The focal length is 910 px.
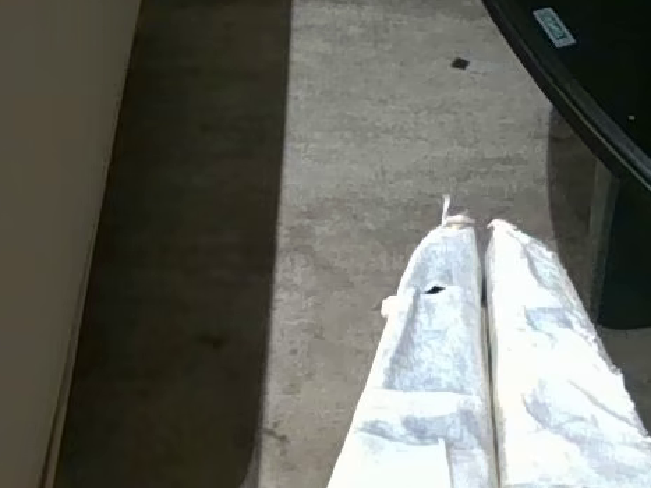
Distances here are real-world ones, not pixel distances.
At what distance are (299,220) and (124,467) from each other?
28.6 centimetres

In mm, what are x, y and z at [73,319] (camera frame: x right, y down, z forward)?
(-172, 53, 633)

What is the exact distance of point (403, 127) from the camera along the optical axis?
961 millimetres

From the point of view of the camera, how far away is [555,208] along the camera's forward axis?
35.32 inches

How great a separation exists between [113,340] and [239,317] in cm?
11.3

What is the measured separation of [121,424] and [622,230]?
446 mm

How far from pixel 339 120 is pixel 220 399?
1.100ft

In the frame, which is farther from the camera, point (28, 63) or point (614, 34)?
point (28, 63)

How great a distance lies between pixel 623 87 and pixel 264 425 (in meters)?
0.480

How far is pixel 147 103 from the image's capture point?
3.248 feet

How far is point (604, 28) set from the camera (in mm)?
413

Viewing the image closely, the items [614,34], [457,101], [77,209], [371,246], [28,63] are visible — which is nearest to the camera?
[614,34]

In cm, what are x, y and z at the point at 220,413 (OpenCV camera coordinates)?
(-8.9, 14.7, 78.4)

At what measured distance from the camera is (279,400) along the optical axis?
0.787m

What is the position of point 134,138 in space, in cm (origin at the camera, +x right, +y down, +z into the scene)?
(-19.6, -10.7, 96.3)

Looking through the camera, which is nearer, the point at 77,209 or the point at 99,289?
the point at 77,209

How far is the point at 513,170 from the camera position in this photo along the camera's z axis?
0.926 metres

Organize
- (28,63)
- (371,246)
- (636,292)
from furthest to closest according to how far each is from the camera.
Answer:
(371,246)
(636,292)
(28,63)

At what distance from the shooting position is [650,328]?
32.96 inches

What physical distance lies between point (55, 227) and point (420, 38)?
1.878 feet

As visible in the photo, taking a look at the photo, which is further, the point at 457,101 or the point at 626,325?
the point at 457,101

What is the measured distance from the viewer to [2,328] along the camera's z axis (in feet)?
1.639

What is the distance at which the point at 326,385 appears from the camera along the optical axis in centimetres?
79.4
